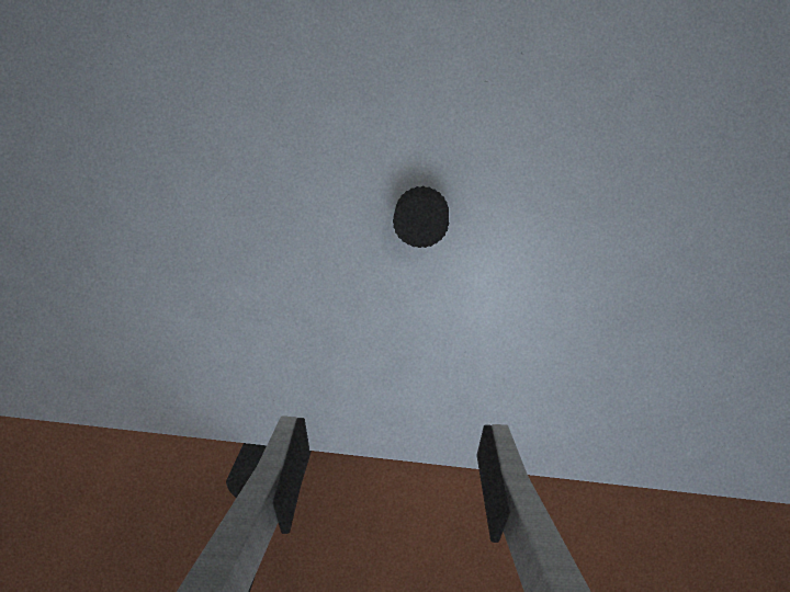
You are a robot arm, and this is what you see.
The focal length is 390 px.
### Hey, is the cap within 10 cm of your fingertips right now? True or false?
false

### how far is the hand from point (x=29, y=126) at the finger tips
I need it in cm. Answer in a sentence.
It measures 32.1 cm.

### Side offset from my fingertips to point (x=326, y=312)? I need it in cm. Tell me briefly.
Should be 6.2 cm left.

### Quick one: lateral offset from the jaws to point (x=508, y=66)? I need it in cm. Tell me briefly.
Looks like 5.8 cm right.

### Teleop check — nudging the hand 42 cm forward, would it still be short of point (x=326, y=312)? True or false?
false

